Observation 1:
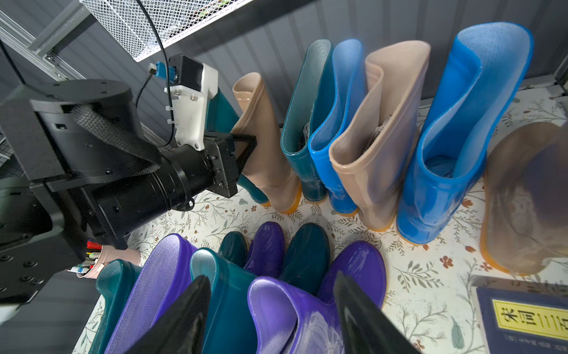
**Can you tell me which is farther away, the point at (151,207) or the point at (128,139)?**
the point at (151,207)

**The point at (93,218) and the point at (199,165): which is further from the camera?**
the point at (199,165)

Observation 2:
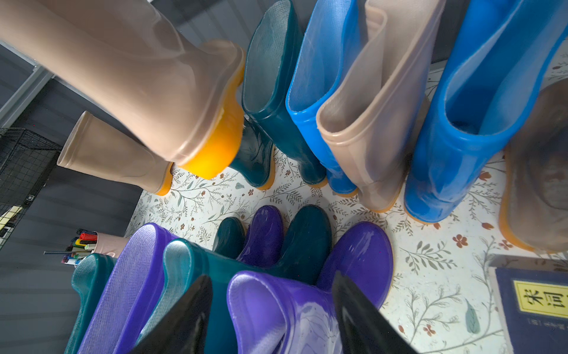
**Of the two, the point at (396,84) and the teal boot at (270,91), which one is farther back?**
the teal boot at (270,91)

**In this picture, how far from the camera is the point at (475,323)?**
25 centimeters

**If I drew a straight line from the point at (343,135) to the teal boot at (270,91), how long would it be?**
10 centimeters

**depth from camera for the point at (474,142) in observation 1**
15 centimeters

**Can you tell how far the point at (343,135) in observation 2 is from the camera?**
14 centimeters

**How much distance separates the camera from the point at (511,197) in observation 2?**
26 centimeters

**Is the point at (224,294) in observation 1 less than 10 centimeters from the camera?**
no

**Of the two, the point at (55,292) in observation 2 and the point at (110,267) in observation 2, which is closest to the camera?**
the point at (110,267) in observation 2

